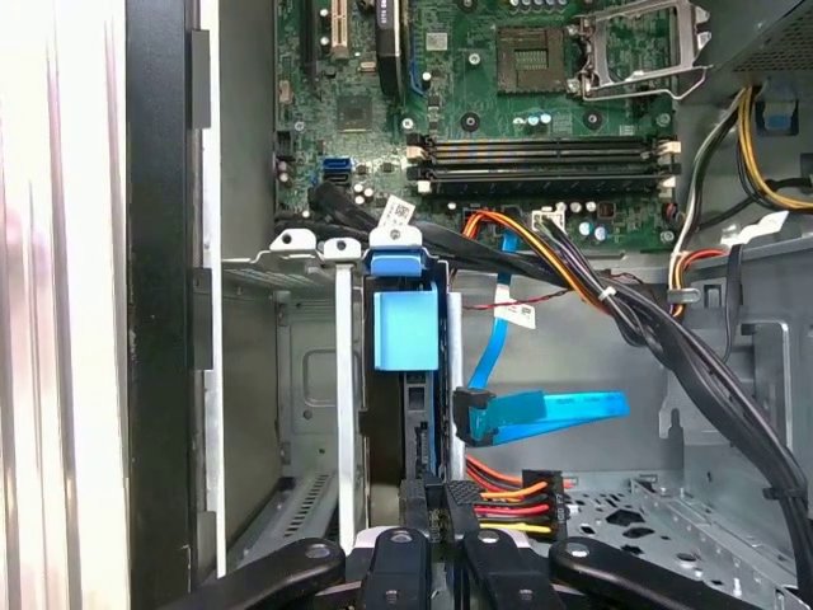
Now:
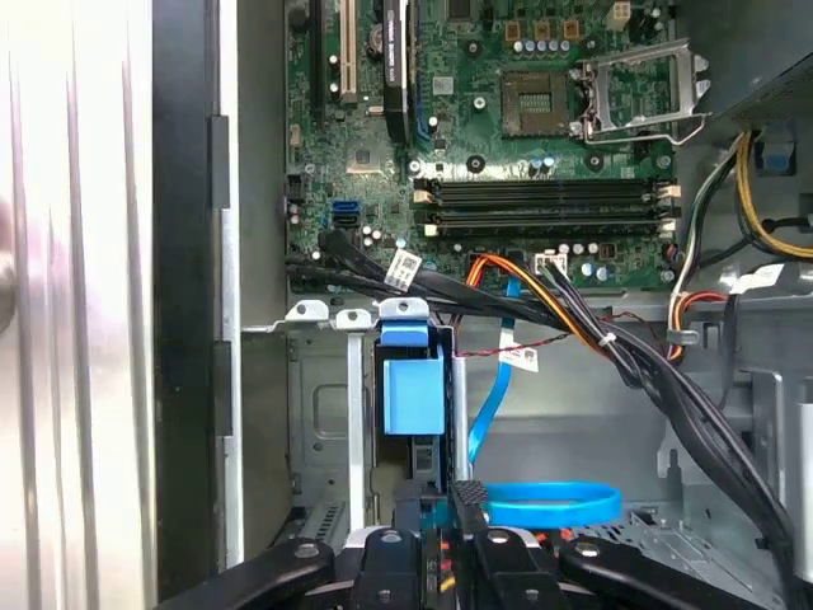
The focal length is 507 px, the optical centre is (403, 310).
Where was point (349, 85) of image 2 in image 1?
[340, 38]
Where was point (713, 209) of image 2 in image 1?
[713, 170]
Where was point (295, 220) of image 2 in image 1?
[284, 178]
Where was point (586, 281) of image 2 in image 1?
[584, 241]
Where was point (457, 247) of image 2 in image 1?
[452, 205]
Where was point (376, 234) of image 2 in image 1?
[368, 192]
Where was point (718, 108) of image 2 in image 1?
[719, 60]
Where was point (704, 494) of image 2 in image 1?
[706, 459]
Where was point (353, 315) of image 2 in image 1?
[342, 245]
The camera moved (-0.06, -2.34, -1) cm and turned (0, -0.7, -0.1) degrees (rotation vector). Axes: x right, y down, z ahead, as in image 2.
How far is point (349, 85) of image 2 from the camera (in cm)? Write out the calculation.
In image 1: (340, 38)
Lens distortion: small
Corrected for the turn = (340, 38) rotated by (0, 0.7, 0.1) degrees = (347, 38)
Disparity in y = 38 − 85 = -47 px
Pixels from centre = 38 − 310 = -272 px
Depth = (focal length × move down − pixels from centre × move ahead) / disparity = (507 × (-2.34) − (-272) × (-1)) / (-47) = (-1186.38 − 272) / (-47) = -1458.38 / (-47) = 31.0 cm
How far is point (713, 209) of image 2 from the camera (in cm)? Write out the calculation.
In image 1: (713, 170)
Lens distortion: small
Corrected for the turn = (713, 170) rotated by (0, 0.7, 0.1) degrees = (722, 169)
Disparity in y = 169 − 209 = -40 px
Pixels from centre = 169 − 310 = -141 px
Depth = (focal length × move down − pixels from centre × move ahead) / disparity = (507 × (-2.34) − (-141) × (-1)) / (-40) = (-1186.38 − 141) / (-40) = -1327.38 / (-40) = 33.2 cm
